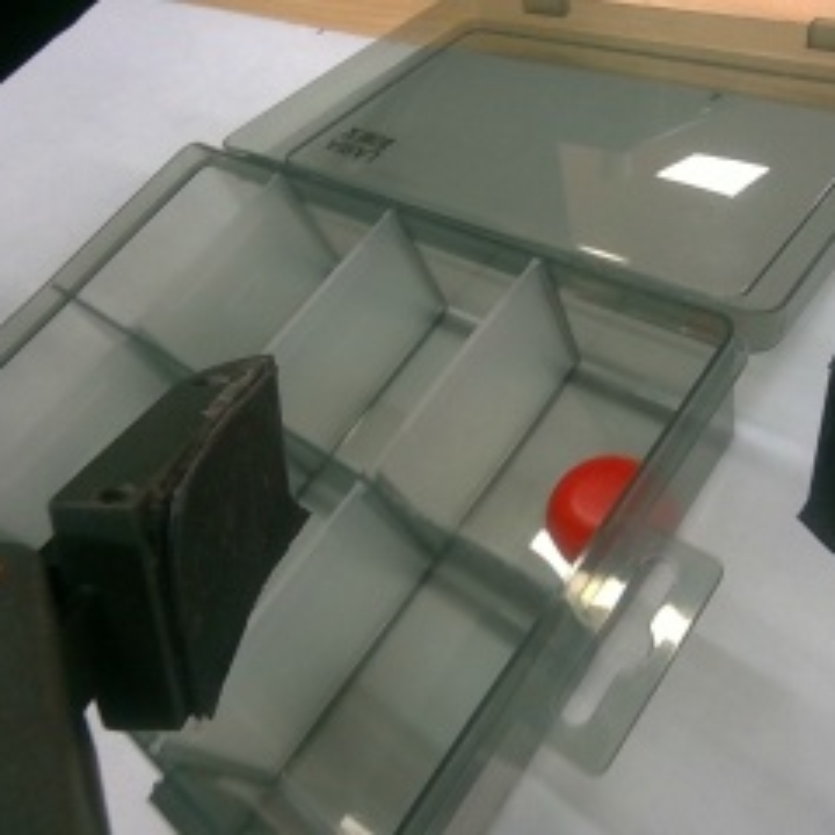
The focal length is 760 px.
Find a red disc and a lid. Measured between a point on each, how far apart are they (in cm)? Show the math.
Red disc: pixel (593, 485), depth ≈ 17.6 cm
Lid: pixel (680, 147), depth ≈ 23.8 cm
Difference in the image plane ≈ 10.7 cm
Depth difference = 23.8 - 17.6 = 6.2 cm
Distance = sqrt(difference in the image plane^2 + depth difference^2) = sqrt(10.7^2 + 6.2^2) = 12.4 cm
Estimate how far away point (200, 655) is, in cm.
7.4
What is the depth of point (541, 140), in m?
0.261
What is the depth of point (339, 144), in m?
0.266
